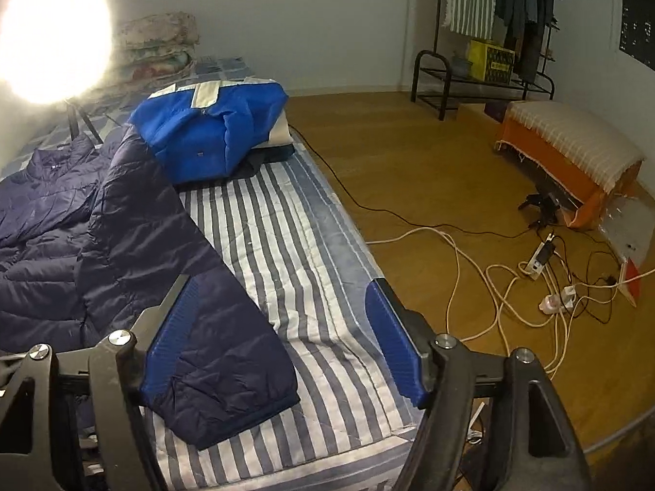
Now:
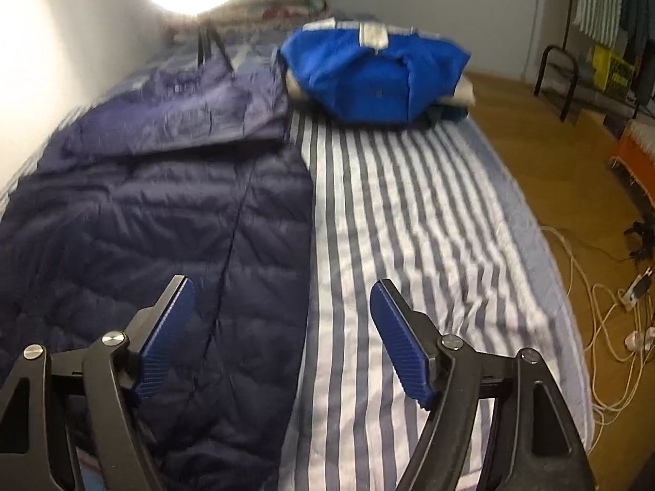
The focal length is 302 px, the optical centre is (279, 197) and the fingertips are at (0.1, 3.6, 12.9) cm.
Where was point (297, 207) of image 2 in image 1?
[133, 267]
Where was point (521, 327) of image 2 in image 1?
[325, 338]
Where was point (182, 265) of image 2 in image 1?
[58, 323]
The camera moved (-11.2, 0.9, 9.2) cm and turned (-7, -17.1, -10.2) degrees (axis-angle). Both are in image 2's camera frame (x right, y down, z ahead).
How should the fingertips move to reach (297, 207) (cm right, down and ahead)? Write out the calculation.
Same point in image 1: (133, 267)
Lens distortion: too large to triangulate
Depth by eye ≈ 32.1 cm
Right of the camera = (x − centre x) × depth ÷ focal length = (297 − 279) × 32.1 ÷ 302 = 1.9 cm
Down from the camera = (y − centre y) × depth ÷ focal length = (207 − 197) × 32.1 ÷ 302 = 1.1 cm
Offset = (right, down, depth) − fingertips = (1.9, 1.1, 32.1) − (0.1, 3.6, 12.9) = (1.8, -2.5, 19.2) cm
If I closed now, would that point be between the fingertips? no
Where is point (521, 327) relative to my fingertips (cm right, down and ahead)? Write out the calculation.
Same point in image 1: (325, 338)
Lens distortion: too large to triangulate
Depth by eye ≈ 19.6 cm
Right of the camera ≈ 23.0 cm
Down from the camera ≈ 12.3 cm
Offset = (right, down, depth) − fingertips = (23.0, 12.3, 19.6) − (0.1, 3.6, 12.9) = (22.9, 8.7, 6.7) cm
If I closed now, would that point be between the fingertips? no
